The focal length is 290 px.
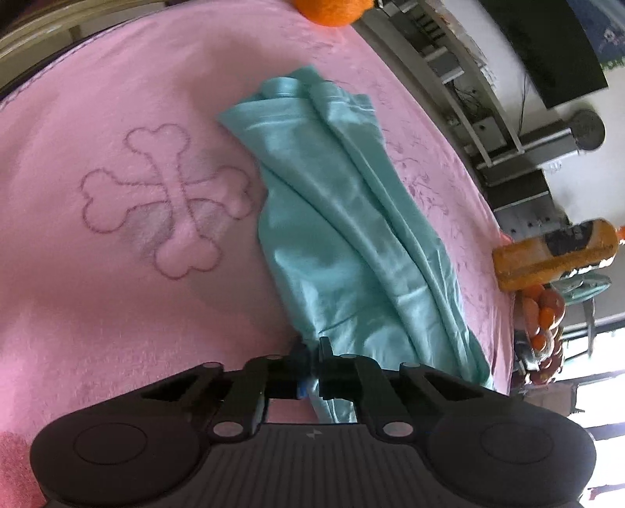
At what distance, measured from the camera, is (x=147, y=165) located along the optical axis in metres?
0.122

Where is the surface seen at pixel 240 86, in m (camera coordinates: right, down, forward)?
(-0.054, -0.137, 0.173)

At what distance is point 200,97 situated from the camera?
0.149 m

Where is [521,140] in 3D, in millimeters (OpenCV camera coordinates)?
(1673, -1101, 1728)

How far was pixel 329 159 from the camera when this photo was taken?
179mm

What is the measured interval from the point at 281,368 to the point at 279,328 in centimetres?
5.4

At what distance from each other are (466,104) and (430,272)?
7.769ft

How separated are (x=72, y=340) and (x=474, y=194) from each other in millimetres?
580

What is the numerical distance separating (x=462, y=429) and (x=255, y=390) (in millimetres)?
57

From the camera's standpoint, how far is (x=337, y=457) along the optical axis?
0.170ft

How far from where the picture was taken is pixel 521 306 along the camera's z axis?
18.04 inches

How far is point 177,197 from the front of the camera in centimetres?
13.1

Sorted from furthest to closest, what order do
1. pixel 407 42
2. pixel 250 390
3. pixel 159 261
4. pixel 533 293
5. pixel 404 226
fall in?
pixel 407 42, pixel 533 293, pixel 404 226, pixel 159 261, pixel 250 390

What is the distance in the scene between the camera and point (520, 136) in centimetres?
176.0

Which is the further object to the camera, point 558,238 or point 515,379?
point 515,379

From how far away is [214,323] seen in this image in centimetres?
13.1

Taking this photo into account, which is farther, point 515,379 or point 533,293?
point 515,379

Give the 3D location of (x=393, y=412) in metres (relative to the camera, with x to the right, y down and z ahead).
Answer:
(0.020, 0.035, 0.066)

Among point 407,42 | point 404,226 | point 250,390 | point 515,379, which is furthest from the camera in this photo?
point 407,42

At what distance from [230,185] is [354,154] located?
87mm

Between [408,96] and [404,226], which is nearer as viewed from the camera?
[404,226]

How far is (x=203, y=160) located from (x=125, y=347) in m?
0.105

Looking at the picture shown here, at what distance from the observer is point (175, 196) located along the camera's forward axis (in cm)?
13.0
